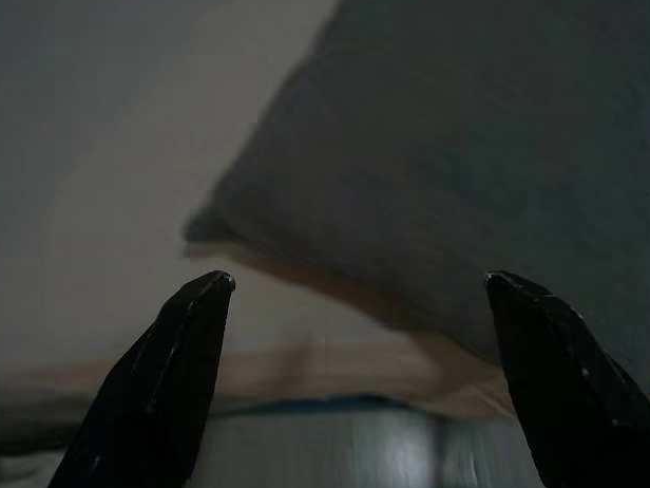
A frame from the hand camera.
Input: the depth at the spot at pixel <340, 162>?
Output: Somewhere near 24.9 centimetres.
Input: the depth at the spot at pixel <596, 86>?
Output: That's 25.5 centimetres.
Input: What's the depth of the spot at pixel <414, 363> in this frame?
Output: It's roughly 30.7 centimetres from the lens.
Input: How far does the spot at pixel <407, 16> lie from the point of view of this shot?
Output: It's about 28.6 centimetres away.
